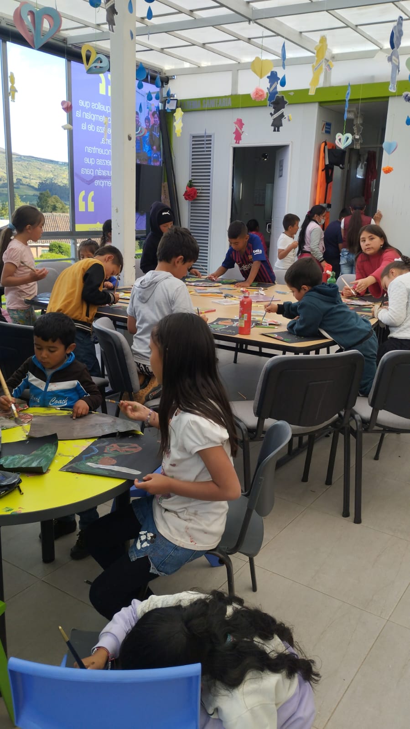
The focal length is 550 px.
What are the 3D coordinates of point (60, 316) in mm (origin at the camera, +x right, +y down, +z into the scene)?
(-588, -197, 2227)

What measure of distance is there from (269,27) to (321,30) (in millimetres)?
817

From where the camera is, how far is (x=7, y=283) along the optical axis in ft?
12.6

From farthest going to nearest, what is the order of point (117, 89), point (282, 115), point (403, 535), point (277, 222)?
point (277, 222)
point (282, 115)
point (117, 89)
point (403, 535)

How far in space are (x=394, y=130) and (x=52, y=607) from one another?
23.8 feet

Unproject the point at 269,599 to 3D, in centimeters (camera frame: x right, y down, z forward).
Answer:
(25, 91, 212)

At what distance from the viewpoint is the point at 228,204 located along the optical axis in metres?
8.93

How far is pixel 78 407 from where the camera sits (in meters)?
1.92

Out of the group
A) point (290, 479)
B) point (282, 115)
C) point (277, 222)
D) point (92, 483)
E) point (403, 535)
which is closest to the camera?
point (92, 483)

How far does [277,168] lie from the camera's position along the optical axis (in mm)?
8578

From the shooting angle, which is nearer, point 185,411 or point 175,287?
point 185,411

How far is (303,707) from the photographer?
1.09 metres

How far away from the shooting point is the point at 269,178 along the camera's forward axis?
32.7 ft

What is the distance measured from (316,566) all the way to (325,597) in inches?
7.7

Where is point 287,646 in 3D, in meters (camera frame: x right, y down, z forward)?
(0.17, 0.60, 1.17)

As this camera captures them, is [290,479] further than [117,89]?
No

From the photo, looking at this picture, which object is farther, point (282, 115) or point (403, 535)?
point (282, 115)

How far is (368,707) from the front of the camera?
5.43 ft

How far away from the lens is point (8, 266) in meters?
3.83

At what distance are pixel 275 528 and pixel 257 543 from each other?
2.79ft

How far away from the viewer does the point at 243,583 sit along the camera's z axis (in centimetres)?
221

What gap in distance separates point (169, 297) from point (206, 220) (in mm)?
6637

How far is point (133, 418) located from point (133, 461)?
0.21 m
